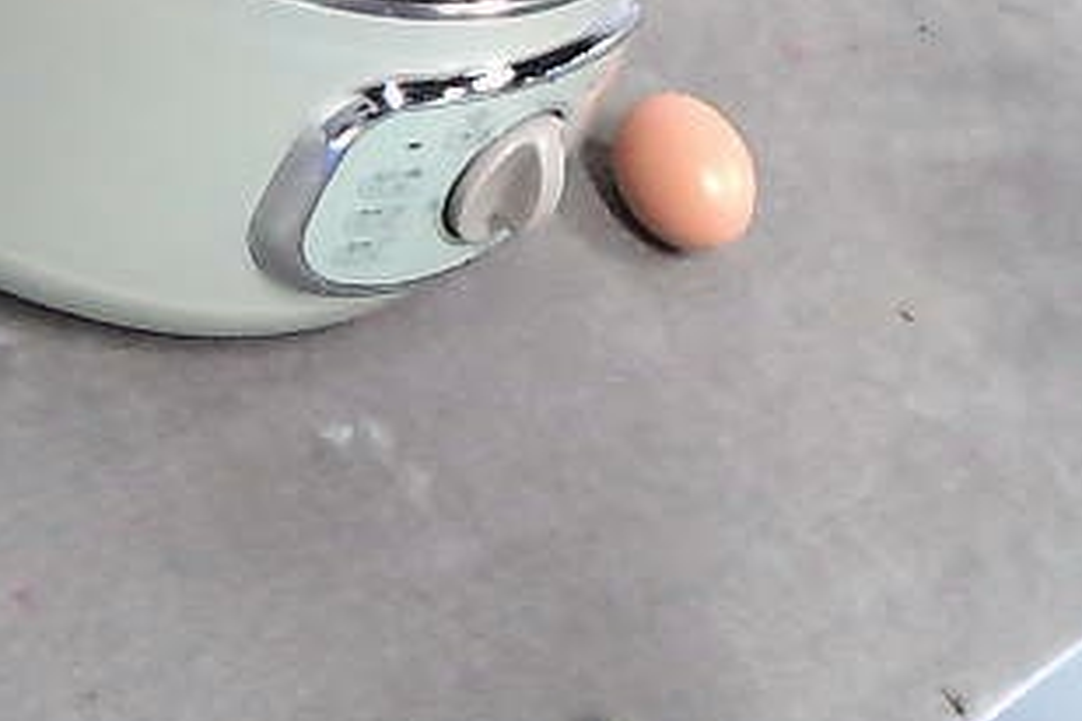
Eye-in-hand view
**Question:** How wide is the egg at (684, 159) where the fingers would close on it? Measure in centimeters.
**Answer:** 4.8 cm

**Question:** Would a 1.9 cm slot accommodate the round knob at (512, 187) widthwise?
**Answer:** nope

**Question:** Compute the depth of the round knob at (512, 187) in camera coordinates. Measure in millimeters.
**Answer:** 395 mm

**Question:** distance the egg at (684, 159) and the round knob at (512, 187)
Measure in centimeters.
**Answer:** 15.1 cm

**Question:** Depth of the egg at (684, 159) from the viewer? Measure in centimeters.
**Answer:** 52.9 cm

